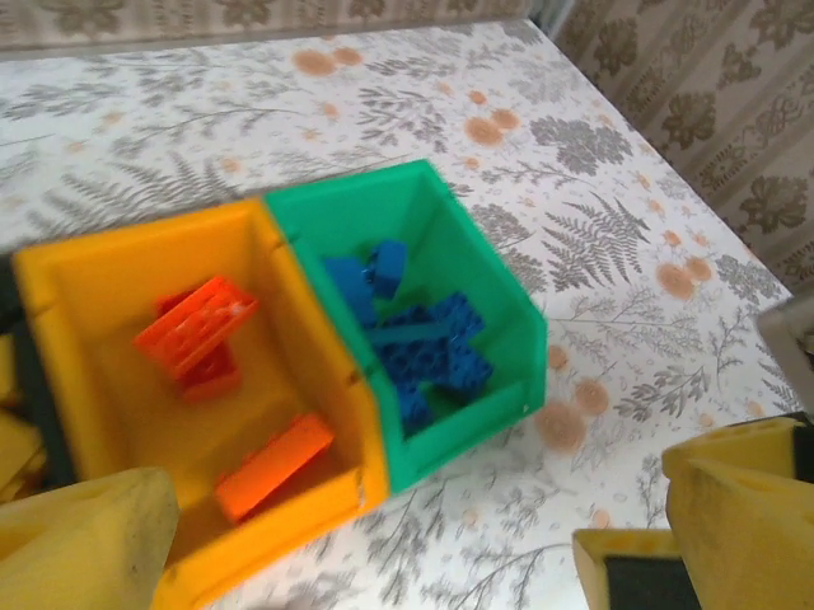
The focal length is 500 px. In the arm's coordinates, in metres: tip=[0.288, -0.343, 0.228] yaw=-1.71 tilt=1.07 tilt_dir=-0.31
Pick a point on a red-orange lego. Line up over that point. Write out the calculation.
Red-orange lego: at (267, 469)
Going straight down, the gripper lands at: (303, 581)
Gap right in the picture ≈ -0.028 m
Gap up in the picture ≈ 0.048 m
Picture right, in the arm's axes = (cos(yaw), sin(yaw)) = (cos(-1.71), sin(-1.71)) = (-0.139, -0.990)
Picture up, in the arm's axes = (-sin(yaw), cos(yaw)) = (0.990, -0.139)
Move = gap right * picture right + gap up * picture up = -0.028 * (-0.139, -0.990) + 0.048 * (0.990, -0.139) = (0.051, 0.021) m
Target = tip + move = (0.288, -0.343) + (0.051, 0.021) = (0.339, -0.322) m
Length of the move = sqrt(0.051^2 + 0.021^2) = 0.055 m
Lined up before the move (within 0.02 m)? 0.055 >= 0.02, so no
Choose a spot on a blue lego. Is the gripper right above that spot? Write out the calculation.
Blue lego: at (346, 270)
Going straight down, the gripper lands at: (303, 581)
Gap right in the picture ≈ 0.003 m
Gap up in the picture ≈ 0.179 m
Picture right, in the arm's axes = (cos(yaw), sin(yaw)) = (cos(-1.71), sin(-1.71)) = (-0.139, -0.990)
Picture up, in the arm's axes = (-sin(yaw), cos(yaw)) = (0.990, -0.139)
Move = gap right * picture right + gap up * picture up = 0.003 * (-0.139, -0.990) + 0.179 * (0.990, -0.139) = (0.177, -0.028) m
Target = tip + move = (0.288, -0.343) + (0.177, -0.028) = (0.465, -0.371) m
Length of the move = sqrt(0.177^2 + (-0.028)^2) = 0.179 m
Lined up (within 0.02 m)? 0.179 >= 0.02, so no
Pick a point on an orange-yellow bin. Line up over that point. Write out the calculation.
Orange-yellow bin: at (92, 289)
Going straight down, the gripper lands at: (303, 581)
Gap right in the picture ≈ -0.131 m
Gap up in the picture ≈ 0.128 m
Picture right, in the arm's axes = (cos(yaw), sin(yaw)) = (cos(-1.71), sin(-1.71)) = (-0.139, -0.990)
Picture up, in the arm's axes = (-sin(yaw), cos(yaw)) = (0.990, -0.139)
Move = gap right * picture right + gap up * picture up = -0.131 * (-0.139, -0.990) + 0.128 * (0.990, -0.139) = (0.145, 0.112) m
Target = tip + move = (0.288, -0.343) + (0.145, 0.112) = (0.433, -0.231) m
Length of the move = sqrt(0.145^2 + 0.112^2) = 0.183 m
Lined up before the move (within 0.02 m)? 0.183 >= 0.02, so no
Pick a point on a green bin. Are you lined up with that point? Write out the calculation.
Green bin: at (340, 216)
Going straight down, the gripper lands at: (303, 581)
Gap right in the picture ≈ -0.006 m (measured parallel to the ground, though from here the point appears right of the landing spot)
Gap up in the picture ≈ 0.207 m
Picture right, in the arm's axes = (cos(yaw), sin(yaw)) = (cos(-1.71), sin(-1.71)) = (-0.139, -0.990)
Picture up, in the arm's axes = (-sin(yaw), cos(yaw)) = (0.990, -0.139)
Move = gap right * picture right + gap up * picture up = -0.006 * (-0.139, -0.990) + 0.207 * (0.990, -0.139) = (0.206, -0.023) m
Target = tip + move = (0.288, -0.343) + (0.206, -0.023) = (0.494, -0.366) m
Length of the move = sqrt(0.206^2 + (-0.023)^2) = 0.207 m
Lined up (within 0.02 m)? 0.207 >= 0.02, so no
